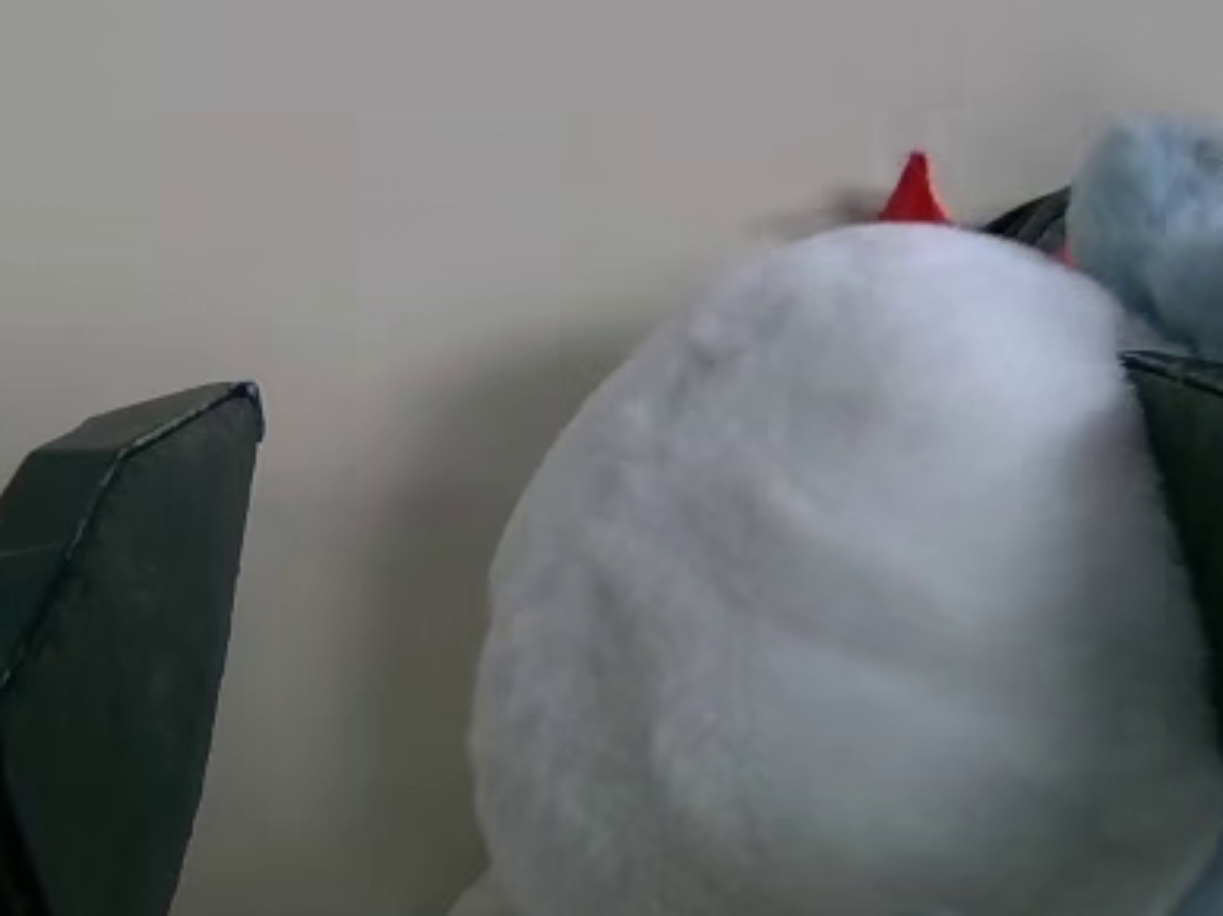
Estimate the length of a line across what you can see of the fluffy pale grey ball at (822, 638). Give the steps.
Real size: about 5.8 cm
Edges: (471, 719), (1177, 558)
Apparent size = sqrt((1177 - 471)^2 + (719 - 558)^2) = 724 px
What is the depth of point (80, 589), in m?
0.069
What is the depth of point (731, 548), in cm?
9.7
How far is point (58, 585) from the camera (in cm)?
6.8
